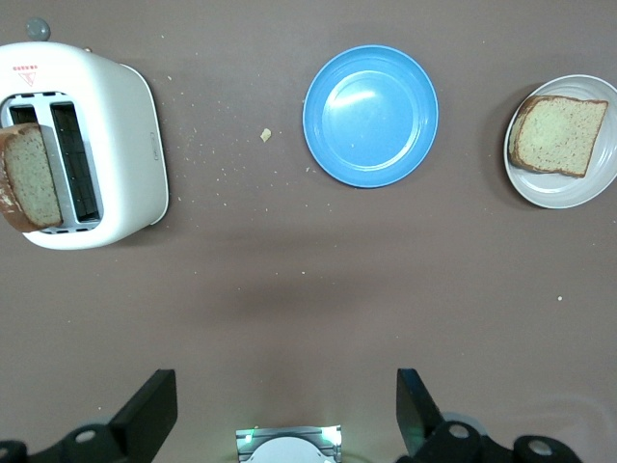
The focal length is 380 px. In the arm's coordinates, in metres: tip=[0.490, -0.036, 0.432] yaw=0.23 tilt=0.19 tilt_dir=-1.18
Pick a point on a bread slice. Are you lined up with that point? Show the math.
Bread slice: at (29, 200)
Where the gripper would land: (295, 200)
Offset right in the image ≈ -0.263 m
Offset up in the image ≈ 0.044 m
Image right, in the arm's axes = (cos(yaw), sin(yaw)) = (cos(0.23), sin(0.23)) = (0.974, 0.228)
Image up, in the arm's axes = (-sin(yaw), cos(yaw)) = (-0.228, 0.974)
Move = offset right × image right + offset up × image up = -0.263 × (0.974, 0.228) + 0.044 × (-0.228, 0.974) = (-0.266, -0.017) m
Target = tip + move = (0.490, -0.036) + (-0.266, -0.017) = (0.224, -0.053) m
Distance to move = √((-0.266)² + (-0.017)²) = 0.267 m
Lined up (within 0.02 m)? 0.267 ≥ 0.02, so no
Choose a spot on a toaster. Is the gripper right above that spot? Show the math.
Toaster: at (91, 103)
Where the gripper would land: (295, 200)
Offset right in the image ≈ -0.212 m
Offset up in the image ≈ 0.138 m
Image right, in the arm's axes = (cos(yaw), sin(yaw)) = (cos(0.23), sin(0.23)) = (0.974, 0.228)
Image up, in the arm's axes = (-sin(yaw), cos(yaw)) = (-0.228, 0.974)
Move = offset right × image right + offset up × image up = -0.212 × (0.974, 0.228) + 0.138 × (-0.228, 0.974) = (-0.238, 0.086) m
Target = tip + move = (0.490, -0.036) + (-0.238, 0.086) = (0.252, 0.050) m
Distance to move = √((-0.238)² + 0.086²) = 0.253 m
Lined up (within 0.02 m)? 0.253 ≥ 0.02, so no
